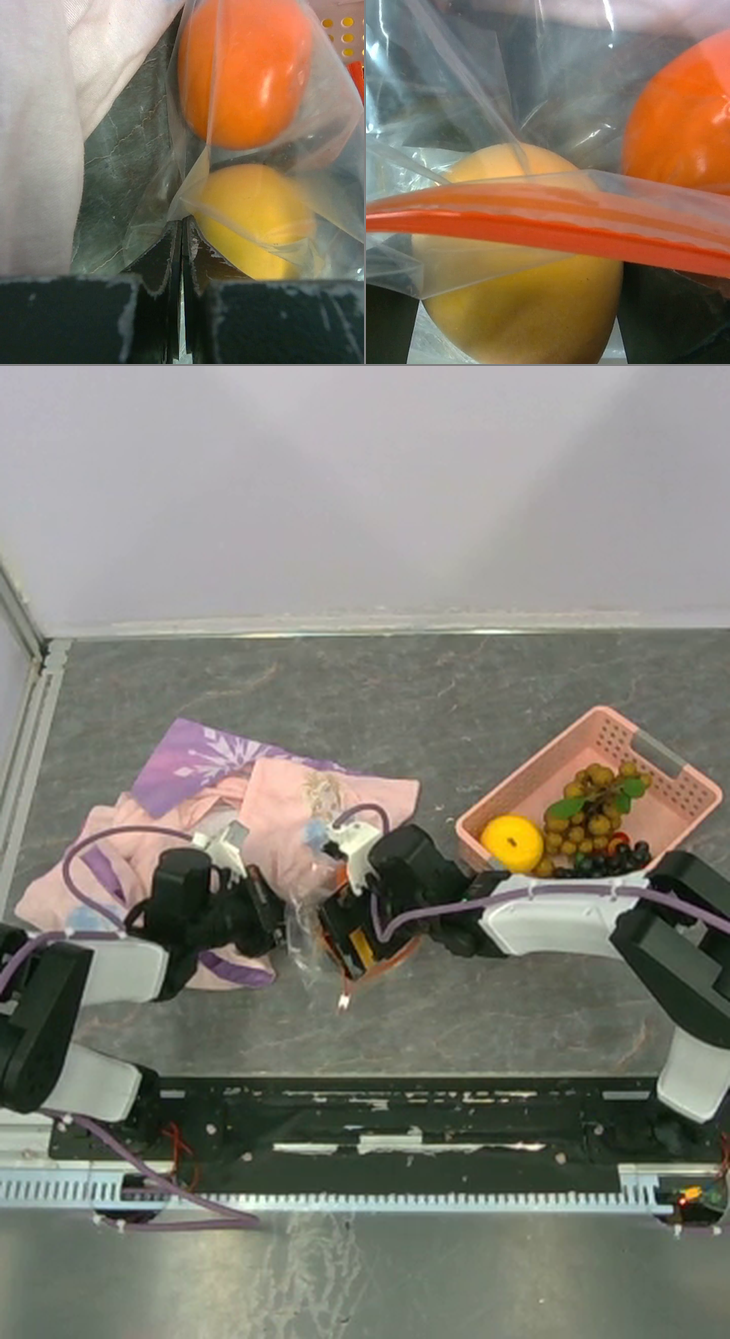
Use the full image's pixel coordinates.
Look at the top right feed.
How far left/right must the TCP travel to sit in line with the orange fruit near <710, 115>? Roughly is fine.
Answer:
To be in line with the orange fruit near <710, 115>, the fingertips should slide 8 centimeters right.
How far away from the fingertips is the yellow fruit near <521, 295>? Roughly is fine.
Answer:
The yellow fruit near <521, 295> sits 5 centimeters from the gripper's fingertips.
